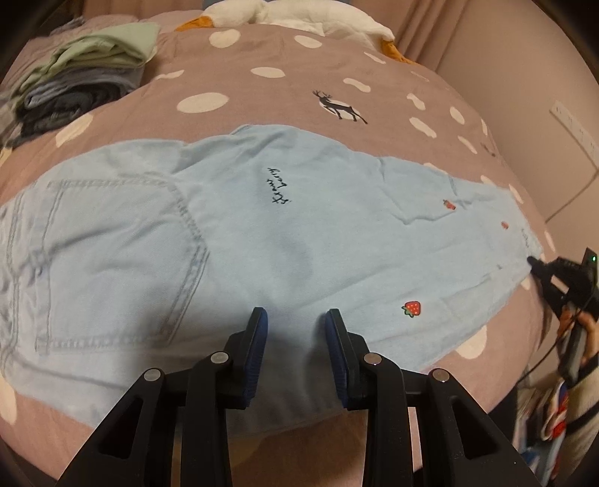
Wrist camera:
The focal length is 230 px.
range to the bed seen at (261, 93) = 0.266 m.
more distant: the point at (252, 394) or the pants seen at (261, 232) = The pants seen at (261, 232).
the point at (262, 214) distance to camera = 0.145 m.
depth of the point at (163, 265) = 0.111 m.
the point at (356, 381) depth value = 0.071 m.
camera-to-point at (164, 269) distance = 0.111 m.
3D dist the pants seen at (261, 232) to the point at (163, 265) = 0.062 m.
